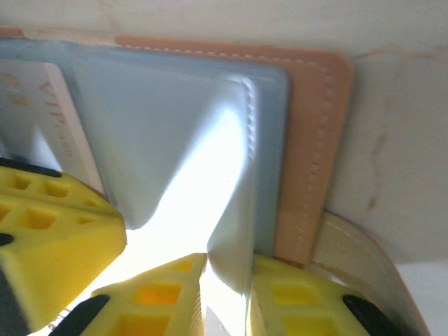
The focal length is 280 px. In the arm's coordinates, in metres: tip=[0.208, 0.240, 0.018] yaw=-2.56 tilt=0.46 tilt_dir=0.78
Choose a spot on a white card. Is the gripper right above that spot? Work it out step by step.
White card: pixel (43, 134)
Where the gripper would land: (230, 260)
Gap right in the picture ~ -0.085 m
Gap up in the picture ~ 0.031 m
Picture right, in the arm's axes = (cos(yaw), sin(yaw)) = (cos(-2.56), sin(-2.56)) = (-0.836, -0.549)
Picture up, in the arm's axes = (-sin(yaw), cos(yaw)) = (0.549, -0.836)
Move = gap right * picture right + gap up * picture up = -0.085 * (-0.836, -0.549) + 0.031 * (0.549, -0.836) = (0.088, 0.021) m
Target = tip + move = (0.208, 0.240) + (0.088, 0.021) = (0.296, 0.261) m
Length of the move = sqrt(0.088**2 + 0.021**2) = 0.090 m
Lined up (within 0.02 m)? 0.090 >= 0.02, so no
